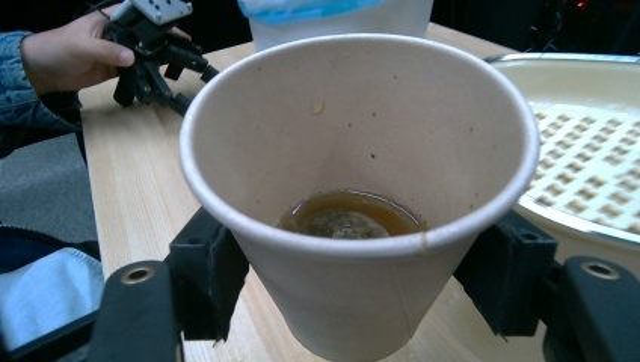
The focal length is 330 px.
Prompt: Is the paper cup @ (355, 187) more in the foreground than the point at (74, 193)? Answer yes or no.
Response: yes

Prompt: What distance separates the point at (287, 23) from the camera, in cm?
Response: 29.1 centimetres

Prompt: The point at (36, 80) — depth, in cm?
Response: 36.3 centimetres

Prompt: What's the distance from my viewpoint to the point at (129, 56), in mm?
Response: 346 millimetres

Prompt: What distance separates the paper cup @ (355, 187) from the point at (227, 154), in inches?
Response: 2.6 inches

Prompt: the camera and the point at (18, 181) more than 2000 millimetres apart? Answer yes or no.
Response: no

